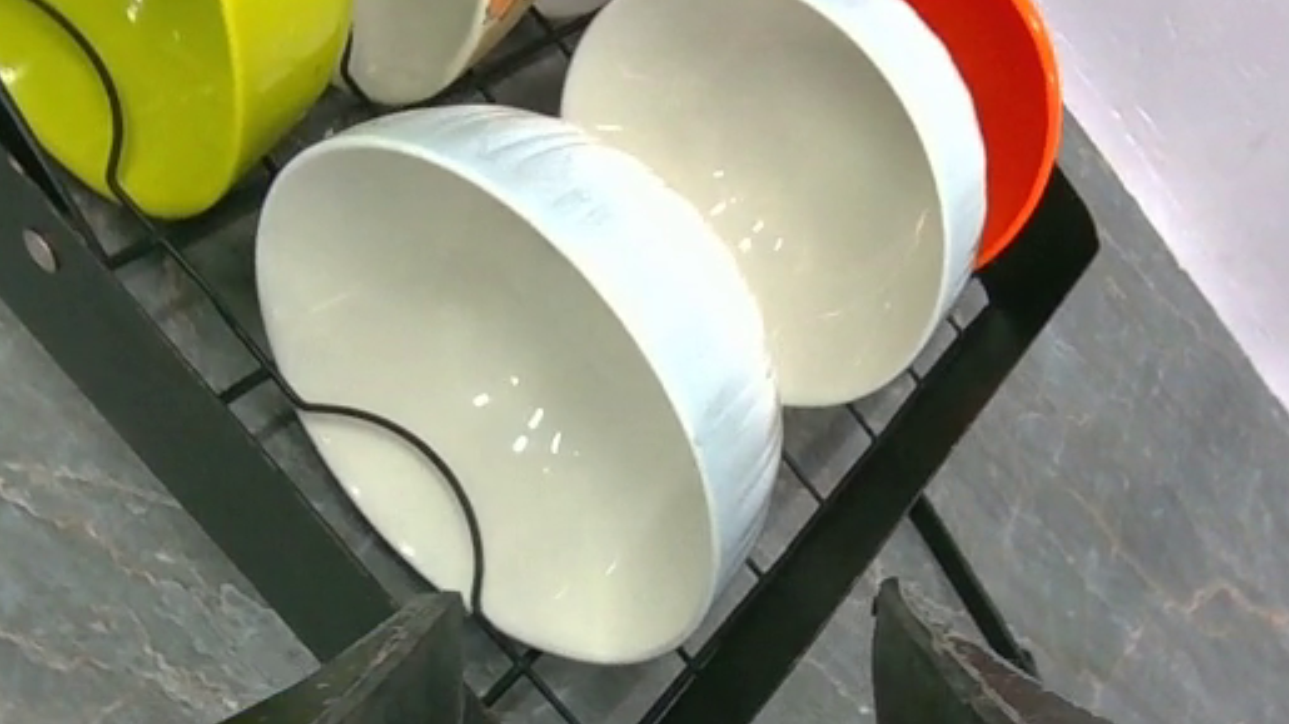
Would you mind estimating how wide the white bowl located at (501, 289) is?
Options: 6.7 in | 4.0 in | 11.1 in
4.0 in
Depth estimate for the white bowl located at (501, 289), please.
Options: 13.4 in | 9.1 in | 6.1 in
9.1 in
